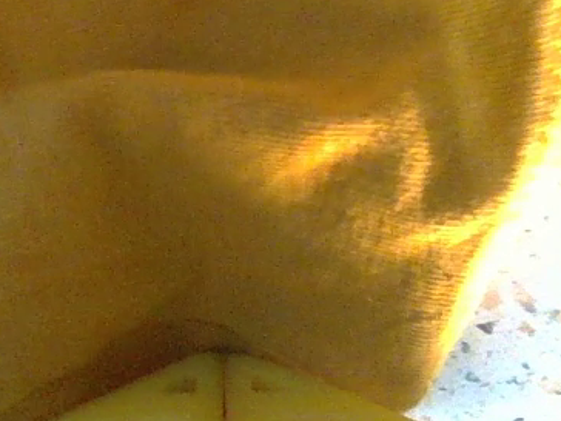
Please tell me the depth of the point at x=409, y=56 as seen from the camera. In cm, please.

About 7.5 cm.

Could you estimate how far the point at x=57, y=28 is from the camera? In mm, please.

About 78 mm.

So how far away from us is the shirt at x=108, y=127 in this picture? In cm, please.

About 8.3 cm.

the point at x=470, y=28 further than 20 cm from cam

No.

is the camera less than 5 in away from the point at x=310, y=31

Yes.

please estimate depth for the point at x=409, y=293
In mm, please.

About 85 mm.

